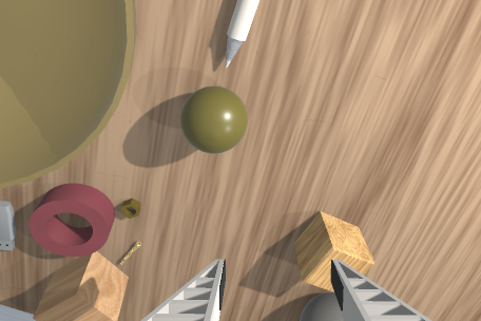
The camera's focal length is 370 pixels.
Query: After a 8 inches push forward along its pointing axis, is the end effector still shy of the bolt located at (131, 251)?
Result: no
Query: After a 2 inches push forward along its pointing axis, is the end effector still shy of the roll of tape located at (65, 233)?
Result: yes
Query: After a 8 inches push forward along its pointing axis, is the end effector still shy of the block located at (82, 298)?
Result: no
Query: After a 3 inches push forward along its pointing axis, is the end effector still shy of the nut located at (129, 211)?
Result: yes
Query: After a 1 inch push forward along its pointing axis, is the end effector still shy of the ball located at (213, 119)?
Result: yes
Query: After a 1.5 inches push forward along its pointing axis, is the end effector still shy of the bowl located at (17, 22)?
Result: yes
